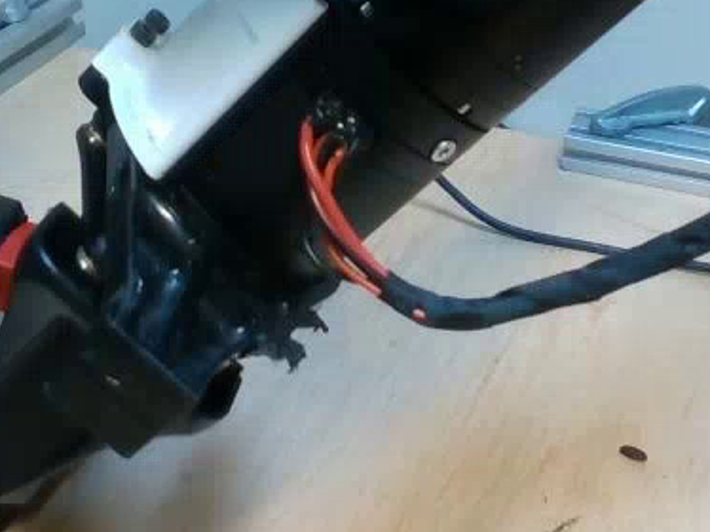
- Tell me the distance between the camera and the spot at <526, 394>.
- 0.474 m
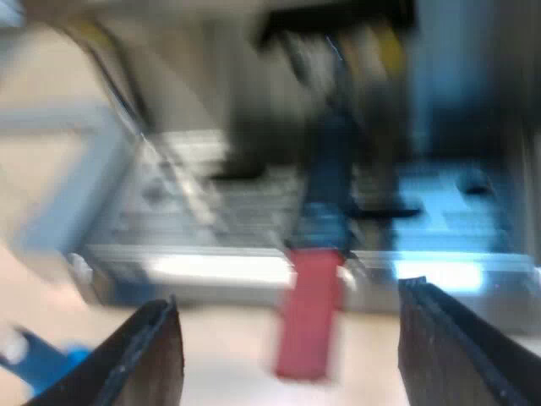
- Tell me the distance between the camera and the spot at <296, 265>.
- 0.198 m
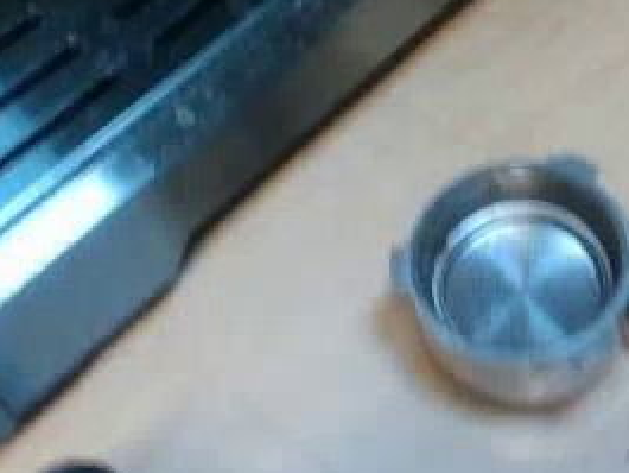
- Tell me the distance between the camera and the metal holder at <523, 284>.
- 0.388 m
